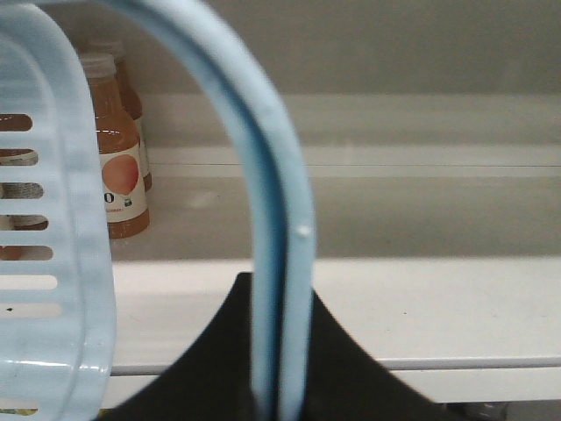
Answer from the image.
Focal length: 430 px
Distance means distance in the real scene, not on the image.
[INFO] line length point (218, 304) to point (365, 97): 357 millimeters
[INFO] sensor-to-point (218, 304) distance: 408 millimeters
[INFO] distance between point (321, 353) and point (462, 339): 344 millimeters
